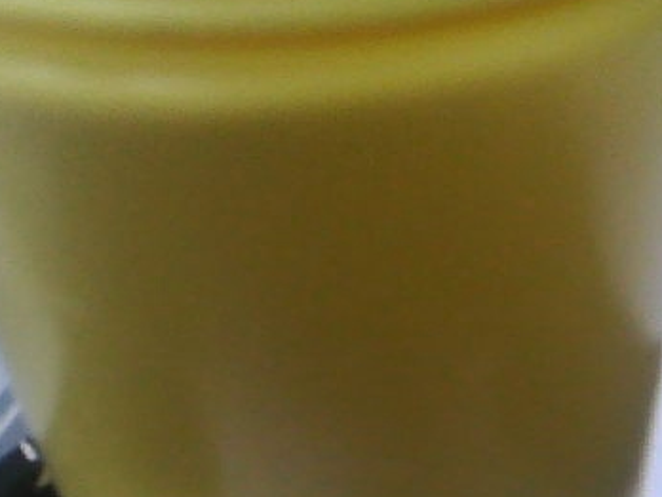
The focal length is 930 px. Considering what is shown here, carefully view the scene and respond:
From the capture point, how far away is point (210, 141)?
7.3cm

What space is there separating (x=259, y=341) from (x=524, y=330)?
2.8cm

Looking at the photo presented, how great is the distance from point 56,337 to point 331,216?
0.091ft

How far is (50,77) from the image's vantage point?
0.078m

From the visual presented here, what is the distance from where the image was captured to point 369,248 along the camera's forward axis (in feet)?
0.249

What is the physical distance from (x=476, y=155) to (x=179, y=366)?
0.031m

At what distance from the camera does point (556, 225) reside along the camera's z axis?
0.093 metres

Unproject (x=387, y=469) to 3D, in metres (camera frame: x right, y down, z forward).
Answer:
(0.005, 0.020, 0.086)

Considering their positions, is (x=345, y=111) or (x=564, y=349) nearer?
(x=345, y=111)

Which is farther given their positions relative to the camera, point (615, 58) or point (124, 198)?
point (615, 58)

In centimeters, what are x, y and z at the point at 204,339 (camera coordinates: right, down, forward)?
(-1.0, 0.7, 7.7)

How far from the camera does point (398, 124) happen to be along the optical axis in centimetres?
7.7

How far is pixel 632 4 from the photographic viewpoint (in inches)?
3.99

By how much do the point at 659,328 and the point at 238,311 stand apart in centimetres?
6.3

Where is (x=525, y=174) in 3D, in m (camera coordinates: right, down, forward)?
(0.019, -0.007, 0.088)

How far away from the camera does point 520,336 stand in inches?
3.54

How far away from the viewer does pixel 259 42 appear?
0.252ft

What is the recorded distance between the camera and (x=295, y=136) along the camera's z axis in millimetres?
73
